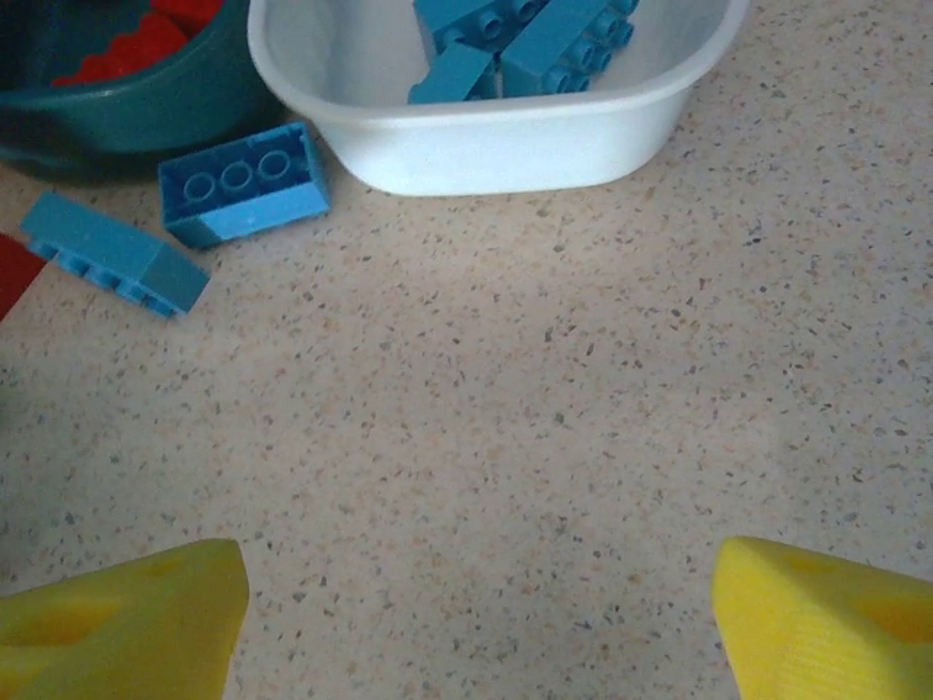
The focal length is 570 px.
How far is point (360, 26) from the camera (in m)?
0.263
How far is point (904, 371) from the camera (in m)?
0.196
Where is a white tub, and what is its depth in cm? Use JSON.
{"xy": [341, 61], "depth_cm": 25.3}
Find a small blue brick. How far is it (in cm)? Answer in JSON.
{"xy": [89, 244], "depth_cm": 21.5}
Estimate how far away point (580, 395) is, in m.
0.207
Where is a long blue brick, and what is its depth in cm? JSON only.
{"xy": [569, 44], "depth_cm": 21.4}
